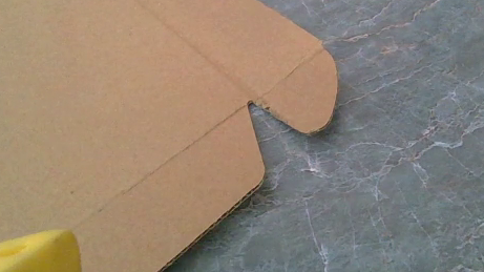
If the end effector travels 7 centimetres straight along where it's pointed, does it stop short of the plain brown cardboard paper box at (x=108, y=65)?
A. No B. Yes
B. Yes
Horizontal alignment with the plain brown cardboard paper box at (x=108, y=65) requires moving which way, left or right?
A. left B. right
A. left
